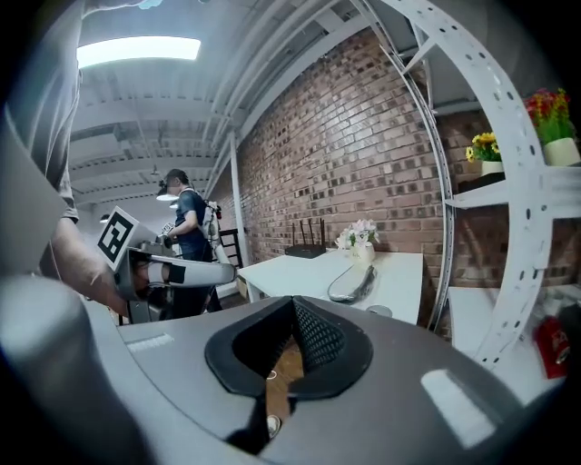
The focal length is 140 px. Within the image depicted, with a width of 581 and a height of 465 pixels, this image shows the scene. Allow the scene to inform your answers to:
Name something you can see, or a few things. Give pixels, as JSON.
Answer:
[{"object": "footwear", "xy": [355, 283]}]

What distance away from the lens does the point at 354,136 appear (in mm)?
700

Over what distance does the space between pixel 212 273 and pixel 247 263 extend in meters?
2.03

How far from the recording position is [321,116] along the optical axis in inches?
32.73

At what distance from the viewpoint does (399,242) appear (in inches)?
24.06

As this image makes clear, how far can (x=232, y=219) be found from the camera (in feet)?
8.26

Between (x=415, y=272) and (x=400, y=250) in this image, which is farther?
(x=400, y=250)

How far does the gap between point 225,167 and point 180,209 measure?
2068mm

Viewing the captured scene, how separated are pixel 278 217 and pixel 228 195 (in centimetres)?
178.0

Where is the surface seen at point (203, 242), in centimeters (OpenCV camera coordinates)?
(-81.1, 12.7, 110.8)

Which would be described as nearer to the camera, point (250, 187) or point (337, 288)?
point (337, 288)

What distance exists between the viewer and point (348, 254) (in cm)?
75.9

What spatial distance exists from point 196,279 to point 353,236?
24.09 inches

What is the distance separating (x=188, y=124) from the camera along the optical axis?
1767 millimetres

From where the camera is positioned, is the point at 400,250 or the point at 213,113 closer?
the point at 400,250

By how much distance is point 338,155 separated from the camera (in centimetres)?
81.2

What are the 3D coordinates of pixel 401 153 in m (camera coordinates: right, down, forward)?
(0.549, -0.380, 0.530)

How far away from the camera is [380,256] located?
625 mm
